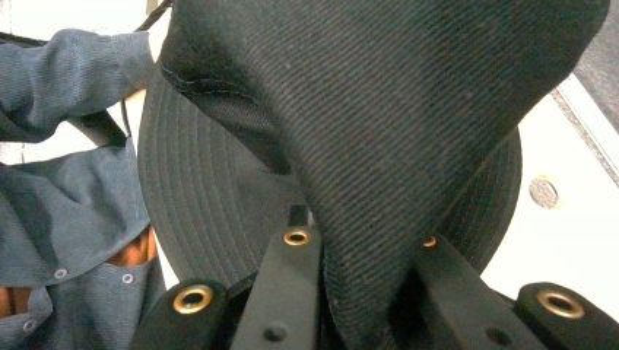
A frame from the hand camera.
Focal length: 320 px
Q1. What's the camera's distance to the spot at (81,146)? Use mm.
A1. Close to 672 mm.

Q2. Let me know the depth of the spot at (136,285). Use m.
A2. Roughly 0.405 m.

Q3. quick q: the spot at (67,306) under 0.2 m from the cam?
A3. no

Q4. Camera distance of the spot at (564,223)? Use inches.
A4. Looks like 16.0 in.

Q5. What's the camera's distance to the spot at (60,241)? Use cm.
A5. 40.7 cm from the camera.

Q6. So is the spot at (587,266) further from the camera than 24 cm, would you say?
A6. yes

